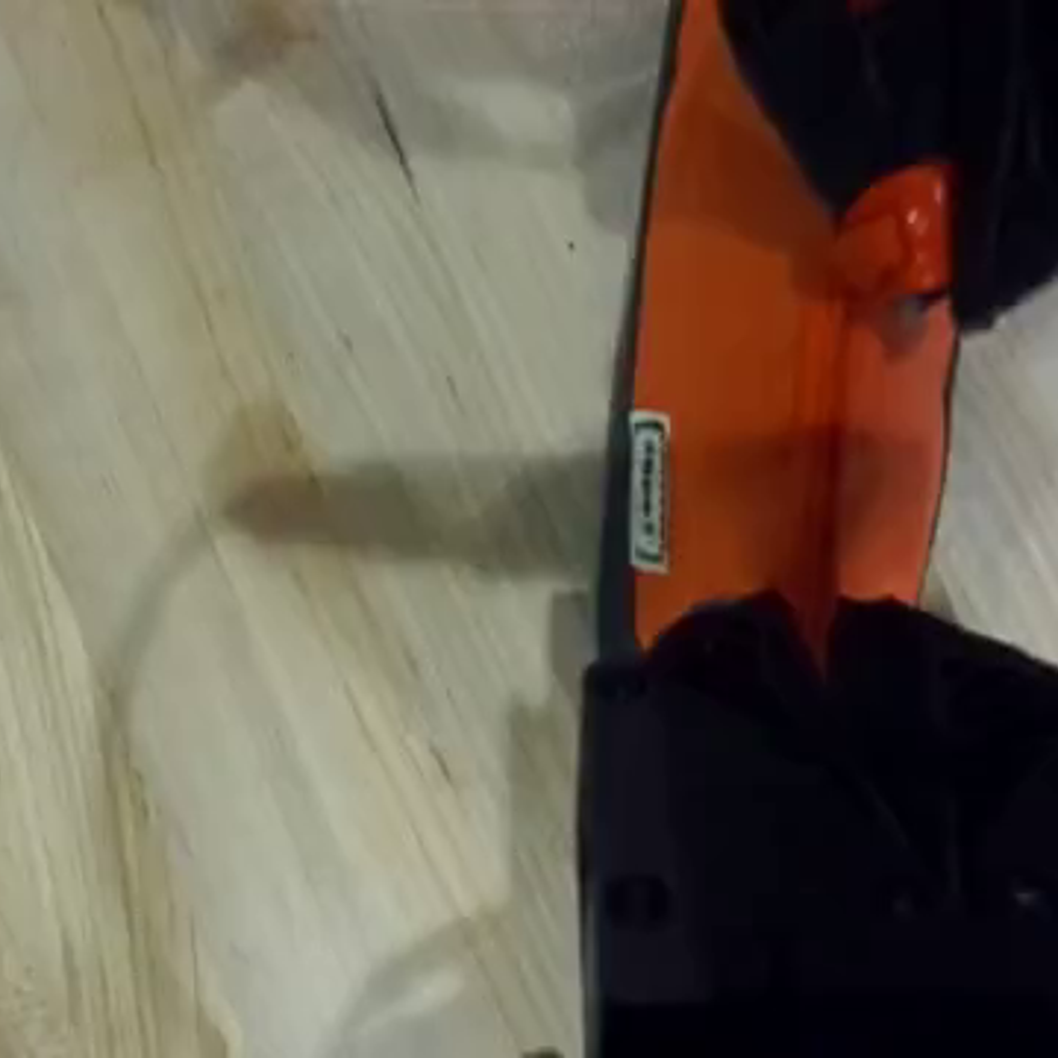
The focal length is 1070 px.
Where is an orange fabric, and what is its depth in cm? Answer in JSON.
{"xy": [794, 380], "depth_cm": 20.4}
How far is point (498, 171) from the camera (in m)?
0.297
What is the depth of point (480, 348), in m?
0.297
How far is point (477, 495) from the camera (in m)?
0.298
